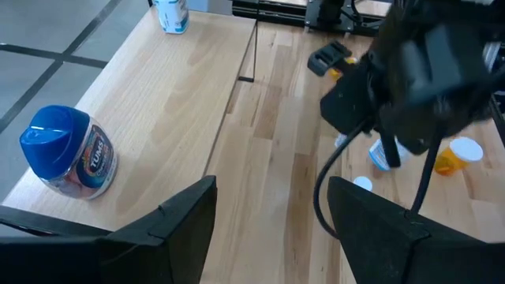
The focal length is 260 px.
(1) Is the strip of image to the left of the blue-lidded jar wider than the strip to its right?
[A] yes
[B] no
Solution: B
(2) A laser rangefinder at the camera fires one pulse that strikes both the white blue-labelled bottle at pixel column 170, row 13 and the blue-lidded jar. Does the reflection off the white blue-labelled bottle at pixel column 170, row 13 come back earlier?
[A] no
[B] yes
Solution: A
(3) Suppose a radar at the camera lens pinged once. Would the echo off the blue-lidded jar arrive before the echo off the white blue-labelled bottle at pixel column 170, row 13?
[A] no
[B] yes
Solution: B
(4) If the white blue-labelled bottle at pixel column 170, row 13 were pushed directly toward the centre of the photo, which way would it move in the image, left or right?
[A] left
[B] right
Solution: B
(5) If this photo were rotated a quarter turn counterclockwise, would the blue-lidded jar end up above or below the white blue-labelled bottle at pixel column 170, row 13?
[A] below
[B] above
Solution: A
